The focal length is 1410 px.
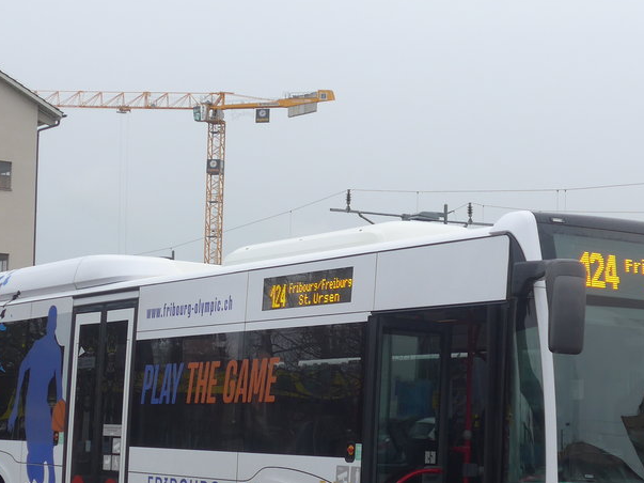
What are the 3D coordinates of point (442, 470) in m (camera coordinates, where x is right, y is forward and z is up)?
(0.83, 9.66, -1.58)

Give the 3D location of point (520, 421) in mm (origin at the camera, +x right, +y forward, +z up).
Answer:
(1223, 8626, -1107)

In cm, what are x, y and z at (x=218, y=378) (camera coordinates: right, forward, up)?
(-87, 1180, -115)

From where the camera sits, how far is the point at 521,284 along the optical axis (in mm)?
8793

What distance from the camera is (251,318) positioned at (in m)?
11.5

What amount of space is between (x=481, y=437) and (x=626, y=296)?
1.31m

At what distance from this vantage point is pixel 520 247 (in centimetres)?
898

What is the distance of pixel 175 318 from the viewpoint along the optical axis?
12584 mm

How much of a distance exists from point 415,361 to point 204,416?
273cm

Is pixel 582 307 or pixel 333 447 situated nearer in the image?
pixel 582 307

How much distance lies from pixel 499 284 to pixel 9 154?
45582 mm

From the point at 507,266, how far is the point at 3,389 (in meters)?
7.99

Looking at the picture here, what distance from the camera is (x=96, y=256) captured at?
14.4m

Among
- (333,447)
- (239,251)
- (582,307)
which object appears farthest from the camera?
(239,251)

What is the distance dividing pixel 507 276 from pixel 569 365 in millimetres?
717

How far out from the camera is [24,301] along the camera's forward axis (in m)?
15.3

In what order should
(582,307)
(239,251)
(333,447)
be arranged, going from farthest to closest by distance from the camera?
(239,251), (333,447), (582,307)

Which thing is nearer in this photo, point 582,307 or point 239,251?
point 582,307

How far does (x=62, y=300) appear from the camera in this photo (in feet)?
47.5

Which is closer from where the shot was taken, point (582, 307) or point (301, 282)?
point (582, 307)

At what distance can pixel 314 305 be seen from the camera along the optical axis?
10775 millimetres

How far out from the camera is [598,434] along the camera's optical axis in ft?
28.3

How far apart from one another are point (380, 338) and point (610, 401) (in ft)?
6.22
